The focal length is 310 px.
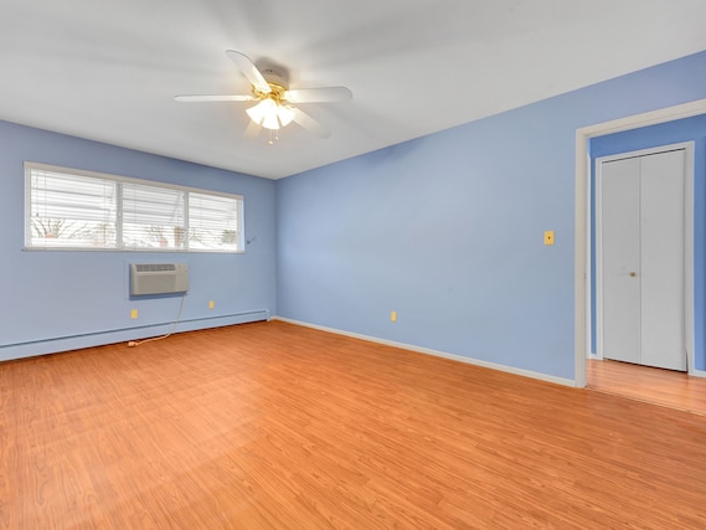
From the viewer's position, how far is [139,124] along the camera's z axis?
3.19 metres

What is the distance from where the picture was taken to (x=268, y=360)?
10.7 feet

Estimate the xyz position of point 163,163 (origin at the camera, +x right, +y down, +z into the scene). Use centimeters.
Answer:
(-257, -138, 419)

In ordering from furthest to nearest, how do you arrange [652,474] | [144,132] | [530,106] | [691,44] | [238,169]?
[238,169]
[144,132]
[530,106]
[691,44]
[652,474]

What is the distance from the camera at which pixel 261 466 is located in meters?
1.58

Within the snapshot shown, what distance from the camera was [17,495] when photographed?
1.37 meters

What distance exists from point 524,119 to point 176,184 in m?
4.27

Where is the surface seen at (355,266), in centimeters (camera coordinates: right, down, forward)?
(3, 1, 427)

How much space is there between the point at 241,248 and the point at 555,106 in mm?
4433

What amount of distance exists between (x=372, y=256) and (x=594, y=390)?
2.54m

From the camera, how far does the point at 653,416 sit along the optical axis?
2.09m

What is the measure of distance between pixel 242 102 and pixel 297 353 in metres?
2.59

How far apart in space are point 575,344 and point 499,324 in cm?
60

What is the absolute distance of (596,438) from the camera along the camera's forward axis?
1.83 metres

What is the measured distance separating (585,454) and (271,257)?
476 centimetres

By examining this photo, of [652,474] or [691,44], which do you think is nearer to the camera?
[652,474]

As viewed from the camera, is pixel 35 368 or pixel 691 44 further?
pixel 35 368

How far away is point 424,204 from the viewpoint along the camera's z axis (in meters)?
3.50

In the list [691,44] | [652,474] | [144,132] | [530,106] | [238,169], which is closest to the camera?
[652,474]

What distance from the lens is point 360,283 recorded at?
4.20 m

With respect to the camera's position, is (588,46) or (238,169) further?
(238,169)

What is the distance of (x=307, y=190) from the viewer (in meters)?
4.93

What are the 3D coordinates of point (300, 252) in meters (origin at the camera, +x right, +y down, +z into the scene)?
(-0.85, -0.21, 5.07)
